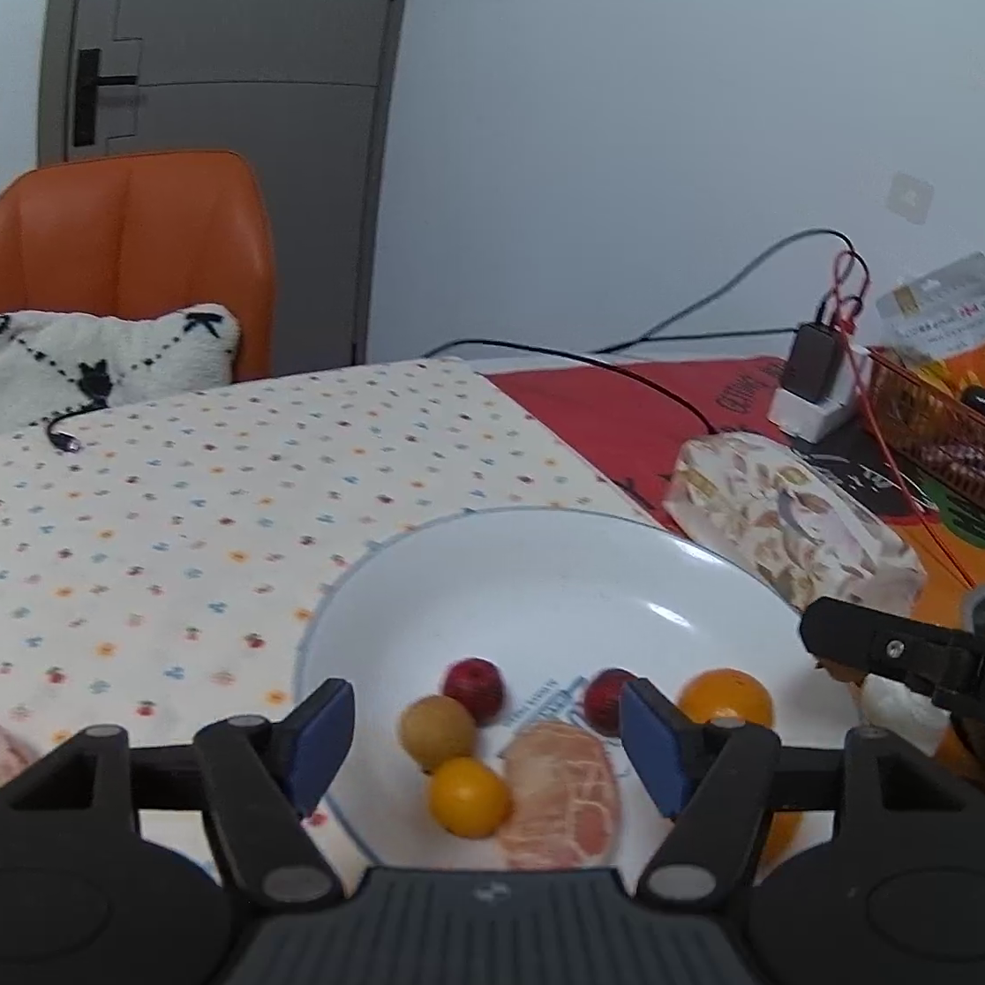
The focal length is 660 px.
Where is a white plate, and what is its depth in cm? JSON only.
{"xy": [558, 597], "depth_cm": 28.8}
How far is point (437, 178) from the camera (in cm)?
133.6
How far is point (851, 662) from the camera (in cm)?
16.2
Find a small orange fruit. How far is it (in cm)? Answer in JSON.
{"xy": [469, 800], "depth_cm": 18.8}
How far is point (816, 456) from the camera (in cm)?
51.2
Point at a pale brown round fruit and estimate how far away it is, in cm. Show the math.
Position in the image: (435, 725)
Edges: (401, 745), (470, 716)
Size in the image = √((470 − 401)² + (745 − 716)²) = 75 px
Actual size ≈ 2.5 cm
Depth = focal length × actual size / size in the image = 660 × 2.5 / 75 = 22.0 cm
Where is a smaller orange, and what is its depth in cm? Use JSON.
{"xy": [719, 693], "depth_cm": 21.7}
